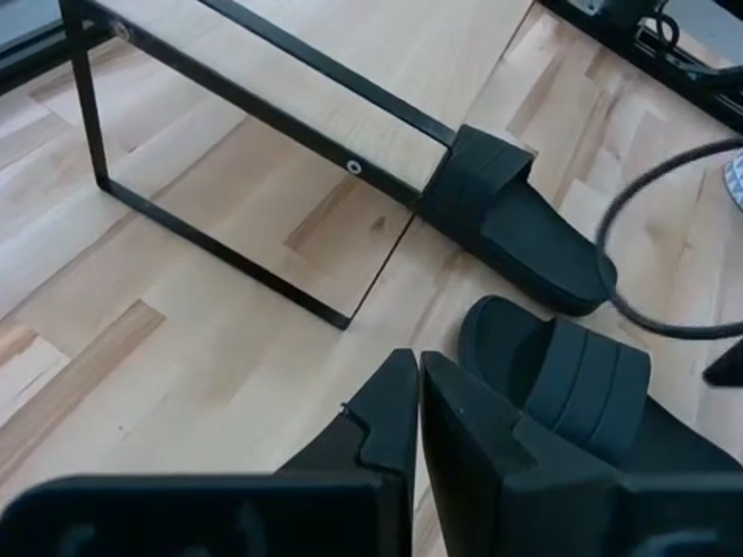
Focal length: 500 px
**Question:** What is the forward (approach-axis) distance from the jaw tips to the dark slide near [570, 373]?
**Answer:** 7.8 in

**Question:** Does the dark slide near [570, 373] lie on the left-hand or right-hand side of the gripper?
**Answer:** Right

